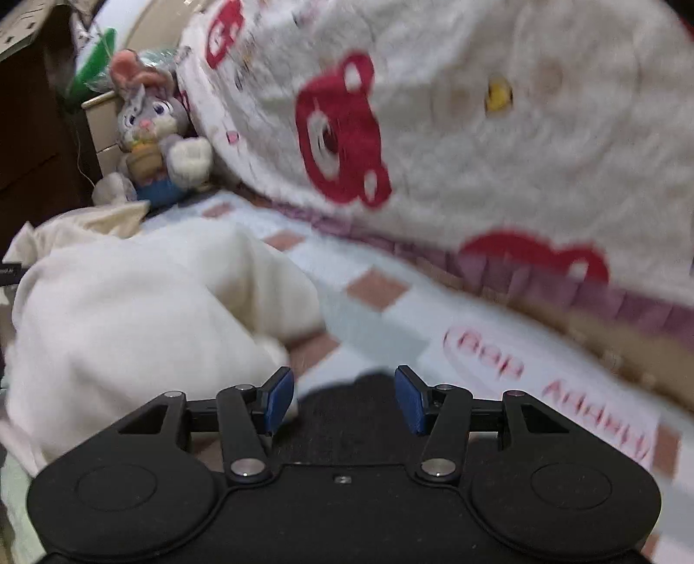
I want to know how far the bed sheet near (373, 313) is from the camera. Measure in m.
0.370
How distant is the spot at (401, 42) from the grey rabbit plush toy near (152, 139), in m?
0.651
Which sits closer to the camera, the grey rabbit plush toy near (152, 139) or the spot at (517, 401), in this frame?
spot at (517, 401)
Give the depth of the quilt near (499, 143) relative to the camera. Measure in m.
0.296
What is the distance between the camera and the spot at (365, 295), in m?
0.407
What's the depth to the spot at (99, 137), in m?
0.667
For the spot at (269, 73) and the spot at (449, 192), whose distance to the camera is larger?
spot at (269, 73)
